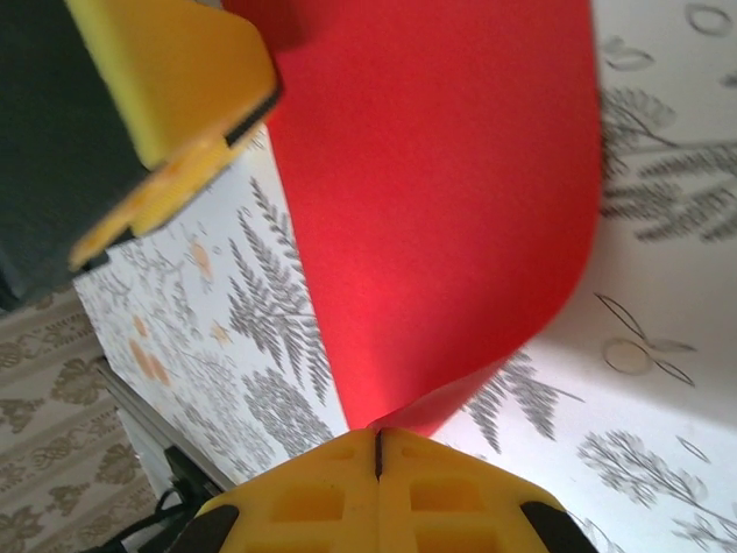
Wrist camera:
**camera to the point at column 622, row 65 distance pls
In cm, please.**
Depth: 7 cm.

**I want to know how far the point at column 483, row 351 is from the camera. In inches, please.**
Its depth is about 4 in.

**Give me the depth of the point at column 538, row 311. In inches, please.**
Its depth is about 4 in.

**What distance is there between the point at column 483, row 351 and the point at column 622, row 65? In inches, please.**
roughly 3 in

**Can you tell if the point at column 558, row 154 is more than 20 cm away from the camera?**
No

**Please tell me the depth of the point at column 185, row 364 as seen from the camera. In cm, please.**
Somewhere near 30 cm.

